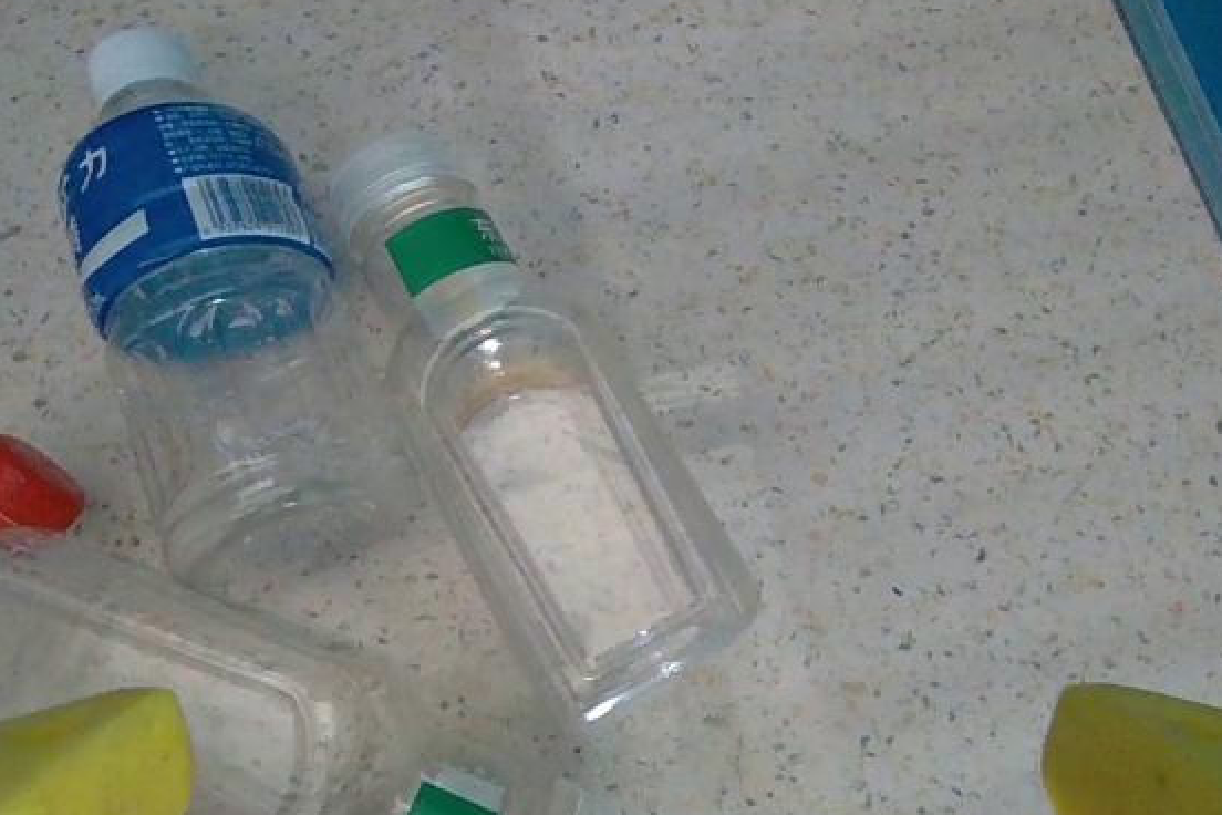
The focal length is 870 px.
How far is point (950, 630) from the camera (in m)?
0.25
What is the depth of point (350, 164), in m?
0.24
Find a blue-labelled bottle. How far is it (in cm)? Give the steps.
Position in the image: (260, 432)
Opposite edges: (104, 336), (332, 266)
Apparent size = sqrt((332 - 104)^2 + (336 - 266)^2) = 239 px
True size: about 6.0 cm
Distance = focal length * true size / apparent size = 870 * 6.0 / 239 = 21.8 cm
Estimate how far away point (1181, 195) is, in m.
0.29
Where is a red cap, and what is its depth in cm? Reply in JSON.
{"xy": [5, 486], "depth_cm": 21.4}
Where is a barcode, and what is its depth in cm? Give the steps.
Position in the image: (235, 204)
Opposite edges: (188, 205), (298, 210)
Apparent size = sqrt((298 - 188)^2 + (210 - 205)^2) = 110 px
True size: about 2.8 cm
Distance = focal length * true size / apparent size = 870 * 2.8 / 110 = 22.1 cm
